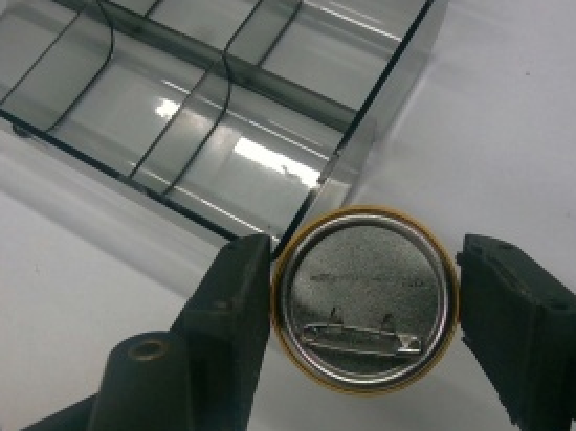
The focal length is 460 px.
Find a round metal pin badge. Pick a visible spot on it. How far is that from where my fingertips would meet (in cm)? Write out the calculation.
Where the fingertips would meet: at (362, 268), depth ≈ 11.2 cm
Round metal pin badge: at (365, 287), depth ≈ 9.6 cm
Forward = object depth - fingertip depth = 9.6 - 11.2 = -1.6 cm
Right of the fingertips ≈ 0.0 cm
Down from the fingertips ≈ 0.3 cm
Total distance = sqrt(forward^2 + right^2 + down^2) = sqrt((-1.6)^2 + 0.0^2 + 0.3^2) = 1.6 cm
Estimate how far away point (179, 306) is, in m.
0.160
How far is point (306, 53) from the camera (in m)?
0.188
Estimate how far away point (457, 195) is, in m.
0.169
